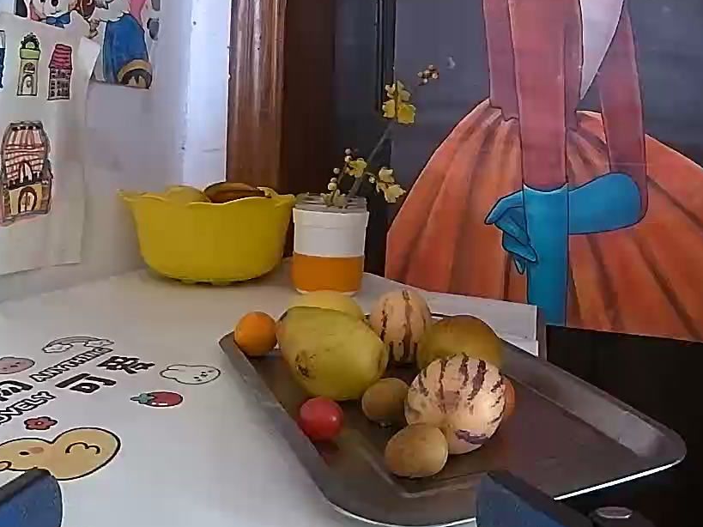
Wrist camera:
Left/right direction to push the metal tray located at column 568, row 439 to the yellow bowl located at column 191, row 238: left.
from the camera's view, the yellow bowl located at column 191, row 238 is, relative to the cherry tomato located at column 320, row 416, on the left.
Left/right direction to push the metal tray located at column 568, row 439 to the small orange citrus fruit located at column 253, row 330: left.
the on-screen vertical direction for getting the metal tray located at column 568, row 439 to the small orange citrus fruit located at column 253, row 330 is up
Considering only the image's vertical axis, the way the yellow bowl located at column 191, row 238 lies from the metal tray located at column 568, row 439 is up.
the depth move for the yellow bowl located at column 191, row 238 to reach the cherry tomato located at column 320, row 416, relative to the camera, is closer
